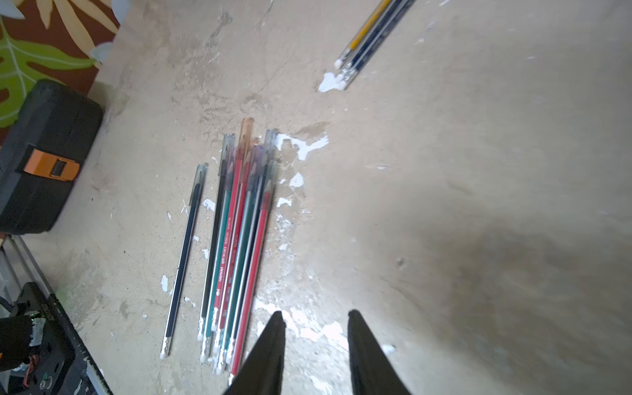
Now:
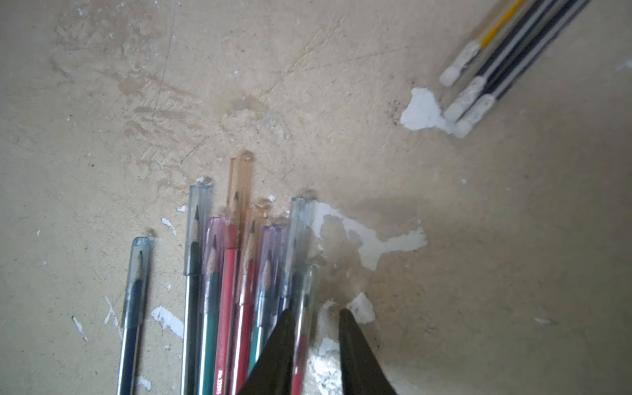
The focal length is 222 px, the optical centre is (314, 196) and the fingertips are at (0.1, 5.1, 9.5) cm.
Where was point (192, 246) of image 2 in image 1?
[222, 161]
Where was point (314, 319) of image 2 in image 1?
[274, 188]
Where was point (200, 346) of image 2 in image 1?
[222, 208]
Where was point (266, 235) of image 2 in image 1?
[255, 150]
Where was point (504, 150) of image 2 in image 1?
[364, 91]
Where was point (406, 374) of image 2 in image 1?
[317, 208]
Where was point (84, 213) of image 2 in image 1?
[177, 162]
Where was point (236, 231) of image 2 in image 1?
[242, 151]
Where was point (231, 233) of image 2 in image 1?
[240, 152]
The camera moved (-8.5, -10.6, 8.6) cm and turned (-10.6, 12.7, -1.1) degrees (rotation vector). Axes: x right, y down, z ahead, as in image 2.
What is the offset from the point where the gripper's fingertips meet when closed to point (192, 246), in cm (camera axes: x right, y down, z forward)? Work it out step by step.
In image 1: (222, 161)
Lens distortion: small
Without the rotation = (222, 161) rotated by (10.6, -12.7, 1.1) degrees = (151, 106)
Shift in y = 106 − 246 = -140 px
Pixels from centre = 106 − 196 = -90 px
Depth = (focal length × move down − pixels from centre × move ahead) / shift = (222 × (-10.6) − (-90) × 8.6) / (-140) = (-2353.2 − (-774)) / (-140) = -1579.2 / (-140) = 11.3 cm
Right of the camera ≈ -6.3 cm
Down from the camera ≈ 2.3 cm
From the fingertips = (right, down, depth) − fingertips = (-6.3, 2.3, 11.3) − (0.1, 5.1, 9.5) = (-6.4, -2.8, 1.8) cm
Between the fingers? no
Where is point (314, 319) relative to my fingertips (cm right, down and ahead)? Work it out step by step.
In image 1: (274, 188)
Lens distortion: small
Without the rotation = (274, 188) rotated by (10.6, -12.7, 1.1) degrees = (219, 143)
Shift in y = 143 − 319 = -176 px
Pixels from centre = 143 − 196 = -53 px
Depth = (focal length × move down − pixels from centre × move ahead) / shift = (222 × (-10.6) − (-53) × 8.6) / (-176) = (-2353.2 − (-455.8)) / (-176) = -1897.4 / (-176) = 10.8 cm
Right of the camera ≈ 0.0 cm
Down from the camera ≈ 5.6 cm
From the fingertips = (right, down, depth) − fingertips = (0.0, 5.6, 10.8) − (0.1, 5.1, 9.5) = (-0.1, 0.5, 1.3) cm
Between the fingers? maybe
